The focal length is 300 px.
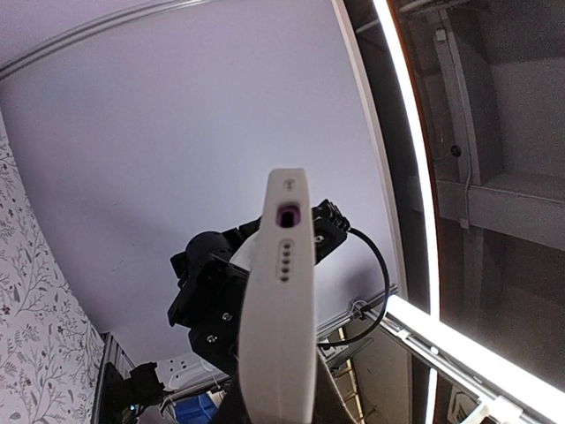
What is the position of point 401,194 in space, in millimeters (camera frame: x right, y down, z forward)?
(1233, -132, 2889)

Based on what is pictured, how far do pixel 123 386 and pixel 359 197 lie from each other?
81.7 centimetres

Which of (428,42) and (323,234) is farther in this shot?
(428,42)

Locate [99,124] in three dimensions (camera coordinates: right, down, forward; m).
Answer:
(-0.419, -0.194, 0.597)

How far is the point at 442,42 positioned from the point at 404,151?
1090 millimetres

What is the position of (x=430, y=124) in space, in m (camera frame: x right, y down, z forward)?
(1.428, -0.793, 2.541)

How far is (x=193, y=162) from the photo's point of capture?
702 millimetres

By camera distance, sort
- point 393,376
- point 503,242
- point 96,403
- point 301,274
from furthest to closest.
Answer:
1. point 393,376
2. point 503,242
3. point 96,403
4. point 301,274

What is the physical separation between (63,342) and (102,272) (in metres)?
0.241

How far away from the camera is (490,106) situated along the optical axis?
1.990 metres

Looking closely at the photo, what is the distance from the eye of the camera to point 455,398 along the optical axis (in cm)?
276.1

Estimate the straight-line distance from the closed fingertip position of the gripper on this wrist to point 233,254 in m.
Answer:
0.197

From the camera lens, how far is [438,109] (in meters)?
2.439

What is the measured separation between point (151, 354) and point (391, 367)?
4.089 metres

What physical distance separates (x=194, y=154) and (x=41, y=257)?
432 millimetres

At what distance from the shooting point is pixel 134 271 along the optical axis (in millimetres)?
694

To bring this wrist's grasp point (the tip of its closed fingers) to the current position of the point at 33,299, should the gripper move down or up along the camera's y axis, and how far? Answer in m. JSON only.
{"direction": "down", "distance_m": 0.117}

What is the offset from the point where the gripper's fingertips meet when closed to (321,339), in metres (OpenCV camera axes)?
(0.139, 0.386, 0.836)

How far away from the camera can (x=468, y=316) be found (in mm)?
2615

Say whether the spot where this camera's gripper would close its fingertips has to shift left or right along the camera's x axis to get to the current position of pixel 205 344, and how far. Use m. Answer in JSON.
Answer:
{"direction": "left", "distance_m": 0.055}

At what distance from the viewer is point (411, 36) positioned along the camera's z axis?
2317mm

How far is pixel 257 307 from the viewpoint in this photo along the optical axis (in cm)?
6.7

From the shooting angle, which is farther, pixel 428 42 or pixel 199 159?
pixel 428 42

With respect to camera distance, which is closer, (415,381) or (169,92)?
(169,92)

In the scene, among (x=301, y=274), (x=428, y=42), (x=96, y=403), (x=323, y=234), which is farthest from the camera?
(x=428, y=42)

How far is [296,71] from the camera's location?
2.466 feet

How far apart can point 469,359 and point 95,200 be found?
0.946m
